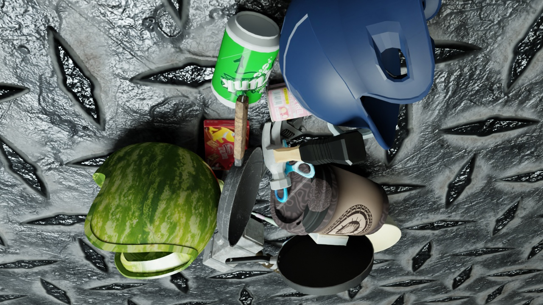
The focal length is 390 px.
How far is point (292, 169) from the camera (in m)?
0.791
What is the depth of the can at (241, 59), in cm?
62.1
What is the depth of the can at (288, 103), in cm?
69.9
